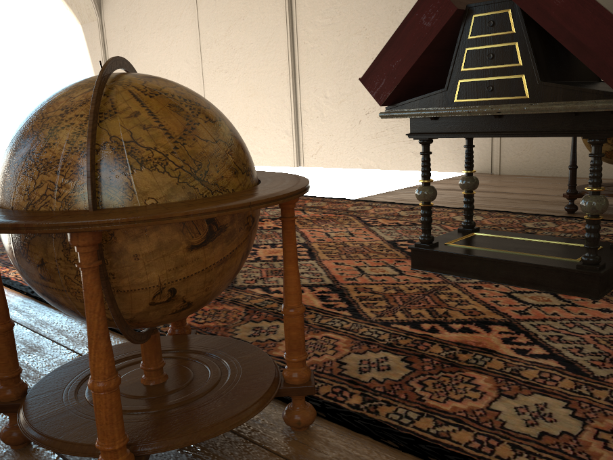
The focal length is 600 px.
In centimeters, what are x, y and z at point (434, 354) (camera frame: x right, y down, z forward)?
(62, 61, 293)

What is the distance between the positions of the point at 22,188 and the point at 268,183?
785 mm

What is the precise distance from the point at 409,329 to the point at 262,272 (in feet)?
5.27

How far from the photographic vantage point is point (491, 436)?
86.1 inches

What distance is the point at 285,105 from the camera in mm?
13311

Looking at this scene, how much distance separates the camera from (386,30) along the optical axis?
11.3m

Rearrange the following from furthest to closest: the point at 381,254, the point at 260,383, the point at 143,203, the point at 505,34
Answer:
the point at 381,254, the point at 505,34, the point at 260,383, the point at 143,203

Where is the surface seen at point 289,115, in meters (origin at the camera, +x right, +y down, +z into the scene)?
(-0.37, -2.52, 13.26)

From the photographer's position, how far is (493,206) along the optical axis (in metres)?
7.12

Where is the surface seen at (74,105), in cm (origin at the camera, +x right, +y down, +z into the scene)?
(-71, -38, 183)

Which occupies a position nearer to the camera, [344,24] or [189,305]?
[189,305]

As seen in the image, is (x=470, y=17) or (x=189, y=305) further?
(x=470, y=17)

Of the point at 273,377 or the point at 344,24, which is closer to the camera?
the point at 273,377

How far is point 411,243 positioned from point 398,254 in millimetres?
443

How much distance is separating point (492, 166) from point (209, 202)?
30.6 feet

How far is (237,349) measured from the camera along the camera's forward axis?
8.43 feet

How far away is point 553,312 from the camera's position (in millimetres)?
3440

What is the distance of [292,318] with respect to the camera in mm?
2248

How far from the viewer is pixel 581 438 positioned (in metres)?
2.16

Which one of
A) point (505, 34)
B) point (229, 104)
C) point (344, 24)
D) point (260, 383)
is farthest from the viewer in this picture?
point (229, 104)

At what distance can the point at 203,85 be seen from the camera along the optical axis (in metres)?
15.1

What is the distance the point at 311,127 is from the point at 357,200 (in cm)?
541

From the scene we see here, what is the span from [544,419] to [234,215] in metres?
1.42
